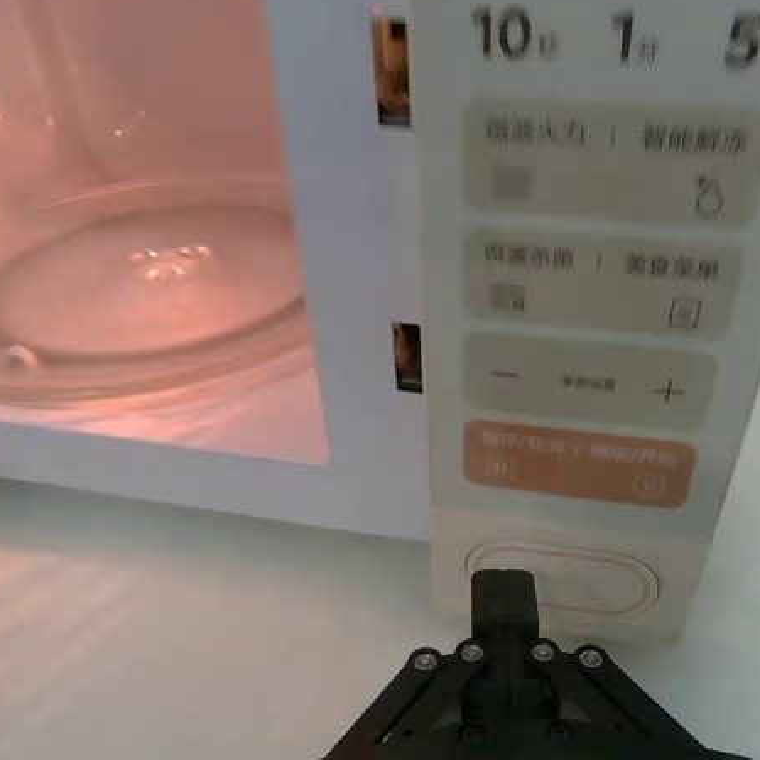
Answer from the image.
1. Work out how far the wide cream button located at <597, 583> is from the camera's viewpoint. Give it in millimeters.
The wide cream button located at <597, 583> sits about 194 millimeters away.
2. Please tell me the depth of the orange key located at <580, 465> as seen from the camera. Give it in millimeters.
The depth is 170 millimeters.
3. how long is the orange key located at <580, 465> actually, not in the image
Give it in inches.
I make the orange key located at <580, 465> about 2.3 inches.
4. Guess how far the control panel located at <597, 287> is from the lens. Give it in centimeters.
About 14.2 centimeters from the camera.
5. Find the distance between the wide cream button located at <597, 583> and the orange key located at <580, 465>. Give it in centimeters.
Best guess: 4.7 centimeters.
